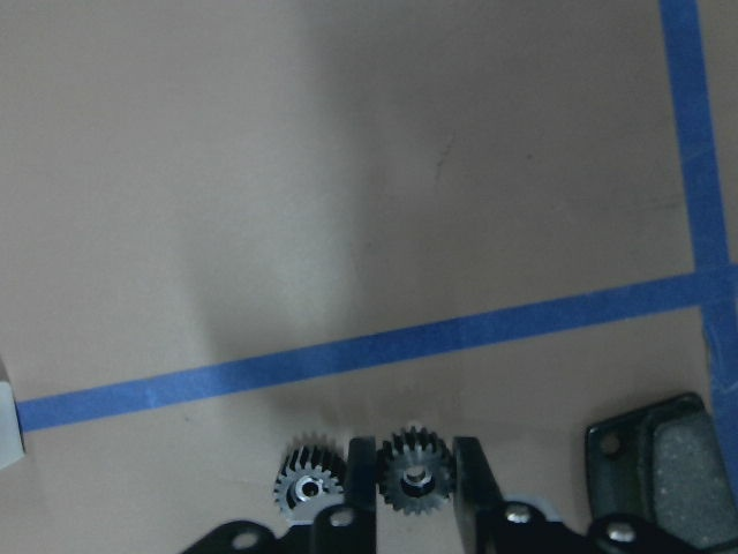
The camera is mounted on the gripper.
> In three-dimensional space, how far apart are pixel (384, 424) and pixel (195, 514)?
0.067 meters
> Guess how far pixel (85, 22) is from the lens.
0.146 meters
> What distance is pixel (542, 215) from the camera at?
0.152 meters
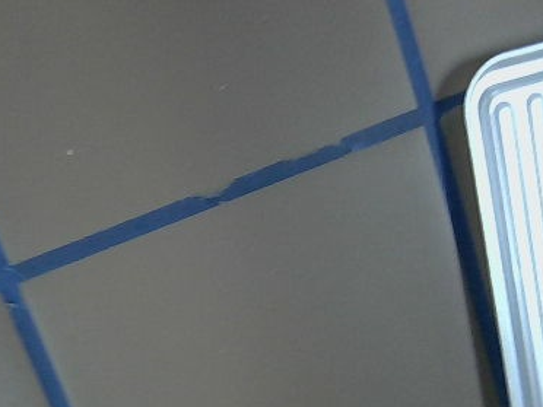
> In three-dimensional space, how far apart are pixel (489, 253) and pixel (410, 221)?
0.050 meters
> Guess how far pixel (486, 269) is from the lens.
0.398 meters
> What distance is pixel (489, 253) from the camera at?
0.392 meters
